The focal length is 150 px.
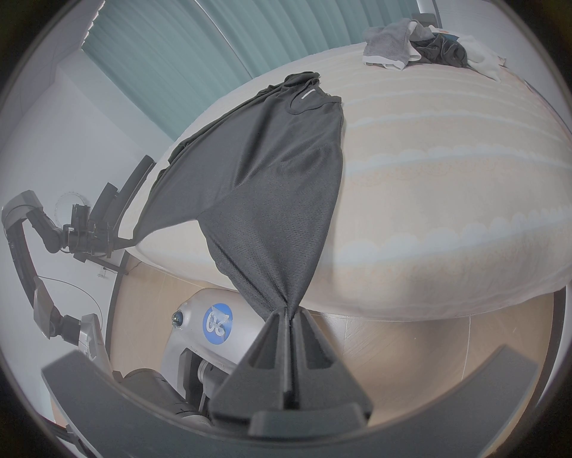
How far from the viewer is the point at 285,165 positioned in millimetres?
151

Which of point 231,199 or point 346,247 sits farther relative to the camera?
point 231,199

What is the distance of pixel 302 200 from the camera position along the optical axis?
12.7cm

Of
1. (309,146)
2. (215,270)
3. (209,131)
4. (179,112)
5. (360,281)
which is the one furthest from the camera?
(179,112)

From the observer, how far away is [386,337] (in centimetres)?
32.8

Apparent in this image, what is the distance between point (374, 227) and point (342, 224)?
2.3 cm

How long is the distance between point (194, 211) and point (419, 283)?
0.269 metres

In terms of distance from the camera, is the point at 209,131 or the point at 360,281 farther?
the point at 209,131

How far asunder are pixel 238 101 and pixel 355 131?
2.005 ft

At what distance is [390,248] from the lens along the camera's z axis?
0.088 metres

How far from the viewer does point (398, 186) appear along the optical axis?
0.098 metres

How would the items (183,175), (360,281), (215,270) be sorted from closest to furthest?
(360,281) < (215,270) < (183,175)

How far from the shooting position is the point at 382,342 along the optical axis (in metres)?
0.326

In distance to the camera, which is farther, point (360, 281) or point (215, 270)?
point (215, 270)

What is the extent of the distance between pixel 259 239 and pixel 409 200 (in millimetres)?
120

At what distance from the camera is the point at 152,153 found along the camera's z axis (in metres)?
1.677

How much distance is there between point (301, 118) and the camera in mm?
199

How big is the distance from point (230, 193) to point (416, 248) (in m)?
0.185

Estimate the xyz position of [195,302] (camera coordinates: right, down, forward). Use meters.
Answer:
(-0.242, 0.197, 0.358)

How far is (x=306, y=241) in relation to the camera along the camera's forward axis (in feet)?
0.364

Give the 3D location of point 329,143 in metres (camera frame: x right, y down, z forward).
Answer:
(0.045, -0.088, 0.142)

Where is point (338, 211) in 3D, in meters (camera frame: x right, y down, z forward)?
(0.040, -0.013, 0.112)

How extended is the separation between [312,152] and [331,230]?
0.082 metres
